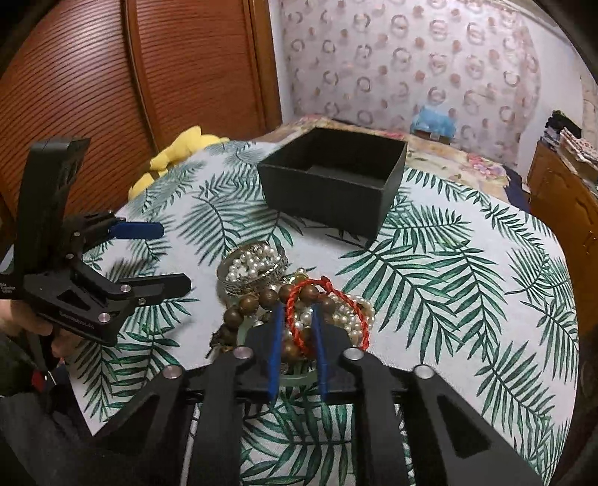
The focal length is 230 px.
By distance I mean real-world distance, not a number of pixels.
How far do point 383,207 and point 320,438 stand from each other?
0.184 m

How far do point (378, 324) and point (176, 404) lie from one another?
0.140 m

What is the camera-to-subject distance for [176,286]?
0.142 metres

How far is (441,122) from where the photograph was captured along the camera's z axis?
1.376 m

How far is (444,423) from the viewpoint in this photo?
0.042m

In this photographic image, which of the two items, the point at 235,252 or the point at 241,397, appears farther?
the point at 235,252

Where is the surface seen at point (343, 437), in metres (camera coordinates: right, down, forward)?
(0.028, 0.112, 0.104)

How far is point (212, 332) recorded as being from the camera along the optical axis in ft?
0.535

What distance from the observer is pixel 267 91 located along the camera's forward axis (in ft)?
3.882

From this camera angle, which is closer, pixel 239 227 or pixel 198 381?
pixel 198 381

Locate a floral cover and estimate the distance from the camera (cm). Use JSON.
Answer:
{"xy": [460, 161], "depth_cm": 92.6}

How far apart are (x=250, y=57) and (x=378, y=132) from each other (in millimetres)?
892

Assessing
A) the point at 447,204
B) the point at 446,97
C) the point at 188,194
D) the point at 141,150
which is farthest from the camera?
the point at 446,97

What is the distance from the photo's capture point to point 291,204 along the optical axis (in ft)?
0.765

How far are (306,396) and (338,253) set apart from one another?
12.2cm

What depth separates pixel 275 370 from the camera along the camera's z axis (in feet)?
0.238

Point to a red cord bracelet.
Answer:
[321, 312]

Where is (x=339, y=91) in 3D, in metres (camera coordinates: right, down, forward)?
(0.382, -1.457, 1.689)

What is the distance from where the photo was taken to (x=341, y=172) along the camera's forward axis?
29.5cm
